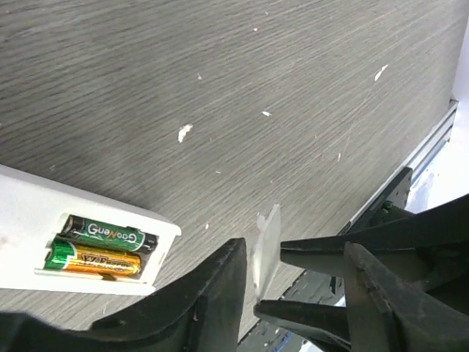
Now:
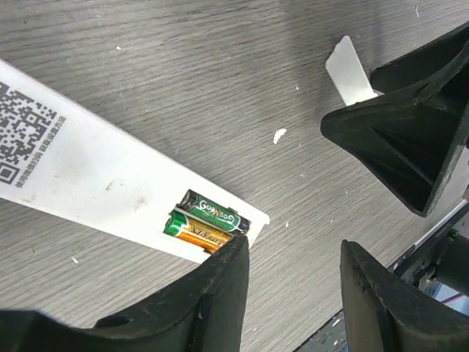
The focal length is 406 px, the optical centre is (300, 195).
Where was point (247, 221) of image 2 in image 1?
[153, 237]
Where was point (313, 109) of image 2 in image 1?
[222, 98]
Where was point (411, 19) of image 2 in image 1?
out of view
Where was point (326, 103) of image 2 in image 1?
[237, 91]
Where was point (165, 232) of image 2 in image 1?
[46, 268]
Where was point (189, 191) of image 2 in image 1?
[71, 217]
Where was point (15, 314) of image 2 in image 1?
on the gripper
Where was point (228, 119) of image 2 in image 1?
[116, 122]
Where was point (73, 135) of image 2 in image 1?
out of view
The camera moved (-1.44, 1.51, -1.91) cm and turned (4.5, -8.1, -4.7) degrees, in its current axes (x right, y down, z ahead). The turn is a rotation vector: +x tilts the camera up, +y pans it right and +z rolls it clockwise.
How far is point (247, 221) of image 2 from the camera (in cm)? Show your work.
In image 1: (153, 237)
Lens distortion: small
Without the rotation = (153, 237) rotated by (-4.5, 8.1, 4.7) degrees = (210, 258)
Shift in x = 210 - 247 = -37 px
Pixels from centre = 210 - 300 = -90 px
Depth = (focal length · move right - pixels from centre · move ahead) / shift = (406 · (-1.44) - (-90) · (-1.91)) / (-37) = (-584.64 - 171.9) / (-37) = -756.54 / (-37) = 20.4 cm
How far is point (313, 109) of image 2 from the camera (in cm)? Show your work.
In image 1: (222, 98)
Lens distortion: small
Without the rotation = (222, 98) rotated by (-4.5, 8.1, 4.7) degrees = (288, 129)
Shift in x = 288 - 313 = -25 px
Pixels from centre = 288 - 300 = -12 px
Depth = (focal length · move right - pixels from centre · move ahead) / shift = (406 · (-1.44) - (-12) · (-1.91)) / (-25) = (-584.64 - 22.92) / (-25) = -607.56 / (-25) = 24.3 cm
